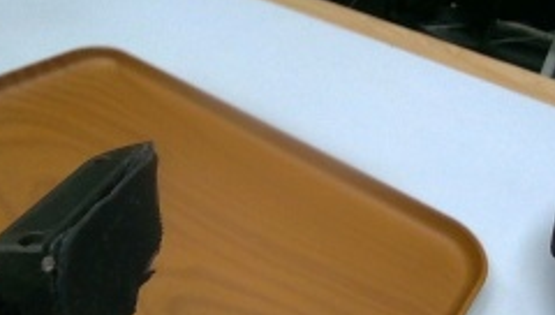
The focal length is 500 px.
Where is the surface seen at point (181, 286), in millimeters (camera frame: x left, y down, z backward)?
(50, 67, -268)

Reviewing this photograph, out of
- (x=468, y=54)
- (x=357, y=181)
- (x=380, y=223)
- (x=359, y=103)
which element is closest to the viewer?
(x=380, y=223)

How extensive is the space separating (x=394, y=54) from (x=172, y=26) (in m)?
0.23

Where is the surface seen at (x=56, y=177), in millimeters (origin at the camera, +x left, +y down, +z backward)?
(141, 12, -332)

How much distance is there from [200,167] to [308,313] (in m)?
0.13

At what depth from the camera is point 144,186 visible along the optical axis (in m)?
0.09

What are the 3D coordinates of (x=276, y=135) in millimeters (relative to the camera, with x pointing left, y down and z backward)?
(0, -16, -366)

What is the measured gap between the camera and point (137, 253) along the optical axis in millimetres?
86

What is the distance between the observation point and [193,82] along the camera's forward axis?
44.0cm

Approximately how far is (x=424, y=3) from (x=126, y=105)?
185.5 cm

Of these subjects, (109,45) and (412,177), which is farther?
(109,45)

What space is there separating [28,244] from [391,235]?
25.9cm

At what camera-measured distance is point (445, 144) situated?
382mm

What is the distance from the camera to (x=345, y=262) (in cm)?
28.3

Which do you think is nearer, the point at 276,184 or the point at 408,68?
the point at 276,184

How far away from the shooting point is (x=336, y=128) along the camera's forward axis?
15.45 inches

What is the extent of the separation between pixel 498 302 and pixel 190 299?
0.539ft

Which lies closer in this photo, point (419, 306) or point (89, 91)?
point (419, 306)

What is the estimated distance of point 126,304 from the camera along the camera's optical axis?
0.08 meters

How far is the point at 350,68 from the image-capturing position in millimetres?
472

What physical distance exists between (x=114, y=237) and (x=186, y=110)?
0.33 meters

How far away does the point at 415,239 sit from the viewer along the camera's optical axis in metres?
0.30

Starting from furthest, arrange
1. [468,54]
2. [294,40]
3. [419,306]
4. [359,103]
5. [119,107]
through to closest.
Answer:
[468,54]
[294,40]
[359,103]
[119,107]
[419,306]
